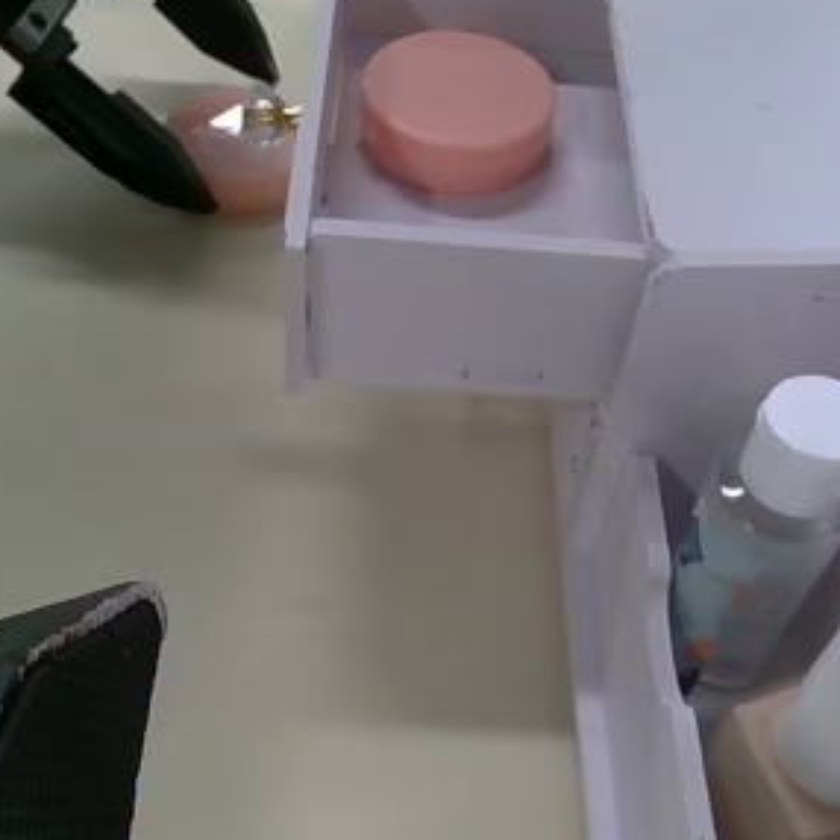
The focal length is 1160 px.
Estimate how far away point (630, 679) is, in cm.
28.5
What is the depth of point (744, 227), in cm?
26.5
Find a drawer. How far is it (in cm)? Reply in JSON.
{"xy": [503, 292], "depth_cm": 27.1}
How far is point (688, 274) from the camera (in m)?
0.261
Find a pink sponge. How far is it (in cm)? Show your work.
Location: (459, 107)
Edge pixels: (365, 111), (553, 111)
Size in the image = 553 - 365 = 188 px
Actual size ~ 5.6 cm
Distance from the camera = focal length * actual size / size in the image = 1160 * 5.6 / 188 = 34.6 cm
